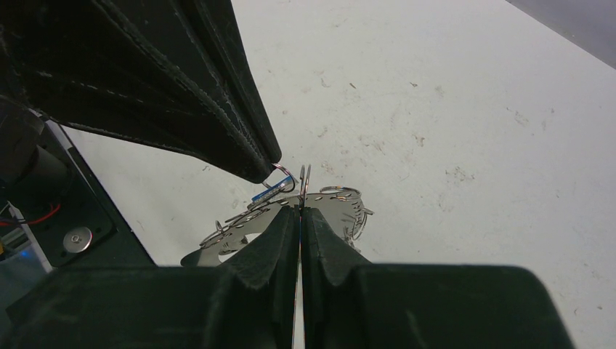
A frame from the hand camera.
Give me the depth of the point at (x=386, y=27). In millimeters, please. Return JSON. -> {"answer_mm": 517}
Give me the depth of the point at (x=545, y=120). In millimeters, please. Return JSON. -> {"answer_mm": 452}
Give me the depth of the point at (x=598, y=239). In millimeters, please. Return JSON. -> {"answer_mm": 379}
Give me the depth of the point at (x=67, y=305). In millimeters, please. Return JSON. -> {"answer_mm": 31}
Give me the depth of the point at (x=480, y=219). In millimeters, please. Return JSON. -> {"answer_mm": 384}
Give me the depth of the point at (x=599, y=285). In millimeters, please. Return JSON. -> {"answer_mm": 356}
